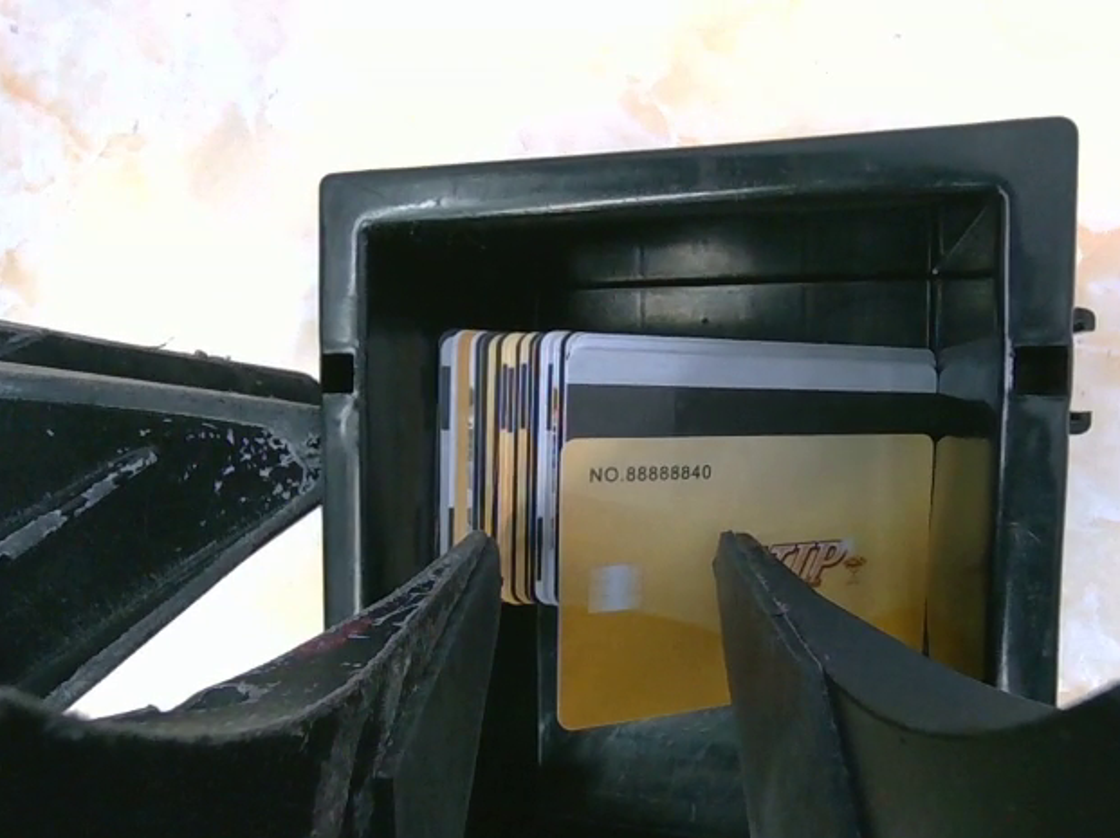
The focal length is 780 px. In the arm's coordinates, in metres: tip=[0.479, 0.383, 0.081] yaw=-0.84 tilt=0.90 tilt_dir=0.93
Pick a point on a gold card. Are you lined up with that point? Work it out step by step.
Gold card: at (660, 523)
Spot straight below the gripper: (611, 545)
Error right in the image: about 0.010 m
Error up in the image: about 0.004 m
Image right, in the arm's axes = (cos(yaw), sin(yaw)) = (cos(-0.84), sin(-0.84)) = (0.667, -0.745)
Image up, in the arm's axes = (-sin(yaw), cos(yaw)) = (0.745, 0.667)
Move = error right * image right + error up * image up = 0.010 * (0.667, -0.745) + 0.004 * (0.745, 0.667) = (0.010, -0.005) m
New position = tip + move = (0.479, 0.383) + (0.010, -0.005) = (0.489, 0.378) m
Length of the move = sqrt(0.010^2 + (-0.005)^2) = 0.011 m
Lined up (within 0.02 m)? 0.011 < 0.02, so yes
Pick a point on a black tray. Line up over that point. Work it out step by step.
Black tray: at (698, 154)
Spot straight below the gripper: (611, 545)
Error right in the image: about 0.021 m
Error up in the image: about 0.063 m
Image right, in the arm's axes = (cos(yaw), sin(yaw)) = (cos(-0.84), sin(-0.84)) = (0.667, -0.745)
Image up, in the arm's axes = (-sin(yaw), cos(yaw)) = (0.745, 0.667)
Move = error right * image right + error up * image up = 0.021 * (0.667, -0.745) + 0.063 * (0.745, 0.667) = (0.061, 0.026) m
New position = tip + move = (0.479, 0.383) + (0.061, 0.026) = (0.540, 0.409) m
Length of the move = sqrt(0.061^2 + 0.026^2) = 0.066 m
Lined up already (within 0.02 m)? 0.066 >= 0.02, so no
